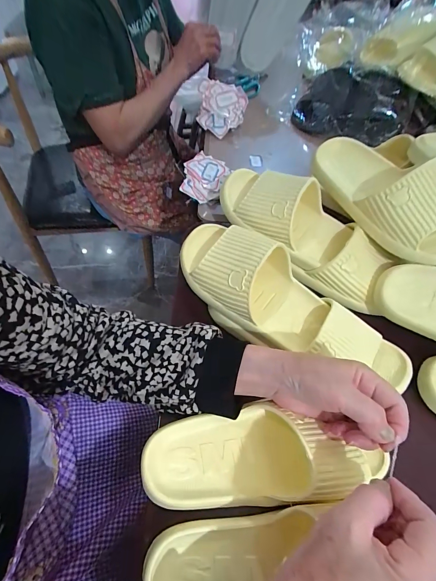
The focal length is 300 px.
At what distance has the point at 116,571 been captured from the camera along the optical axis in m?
0.406

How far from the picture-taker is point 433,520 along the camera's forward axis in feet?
0.656

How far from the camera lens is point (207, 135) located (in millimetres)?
668

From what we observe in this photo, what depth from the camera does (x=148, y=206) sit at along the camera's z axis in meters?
0.880

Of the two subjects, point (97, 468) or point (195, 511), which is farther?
point (97, 468)

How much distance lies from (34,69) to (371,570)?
2.550 m

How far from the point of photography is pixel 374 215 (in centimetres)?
42.6

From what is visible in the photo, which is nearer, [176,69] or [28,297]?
[28,297]

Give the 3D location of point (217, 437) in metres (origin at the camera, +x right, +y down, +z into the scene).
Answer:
(-0.002, 0.159, 0.312)

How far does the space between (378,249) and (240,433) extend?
31.4cm

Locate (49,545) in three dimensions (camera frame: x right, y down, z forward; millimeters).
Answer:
(-216, 327, 344)

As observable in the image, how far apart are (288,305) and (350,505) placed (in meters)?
0.224

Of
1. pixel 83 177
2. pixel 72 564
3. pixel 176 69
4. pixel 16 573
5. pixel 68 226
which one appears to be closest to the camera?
pixel 16 573

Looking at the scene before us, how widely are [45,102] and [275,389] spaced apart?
2.469m

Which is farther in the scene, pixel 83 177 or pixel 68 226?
pixel 68 226

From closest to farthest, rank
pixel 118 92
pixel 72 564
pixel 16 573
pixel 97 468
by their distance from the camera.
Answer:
pixel 16 573 < pixel 72 564 < pixel 97 468 < pixel 118 92

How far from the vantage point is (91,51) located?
626 mm

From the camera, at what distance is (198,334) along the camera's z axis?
1.019ft

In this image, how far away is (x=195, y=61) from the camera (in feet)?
2.457

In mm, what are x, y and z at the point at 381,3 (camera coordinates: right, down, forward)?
(476, -840, 985)

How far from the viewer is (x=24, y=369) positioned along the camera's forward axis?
269 mm

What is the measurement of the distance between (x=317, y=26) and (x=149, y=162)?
2.142 ft

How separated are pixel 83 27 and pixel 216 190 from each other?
1.352ft
